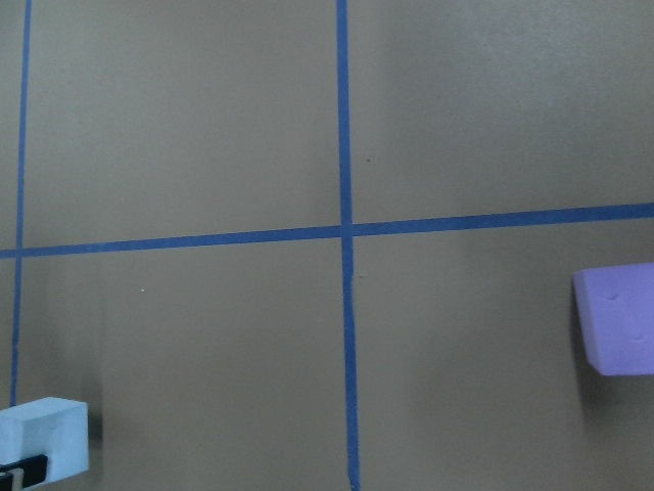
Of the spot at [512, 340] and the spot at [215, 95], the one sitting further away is the spot at [215, 95].
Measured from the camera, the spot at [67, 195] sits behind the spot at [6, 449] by 0.11 m.
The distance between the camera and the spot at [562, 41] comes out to 0.35 m.
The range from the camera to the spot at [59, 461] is 0.41 m.
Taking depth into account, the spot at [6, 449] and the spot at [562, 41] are 0.55 m apart.
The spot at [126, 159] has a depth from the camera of 0.48 m.
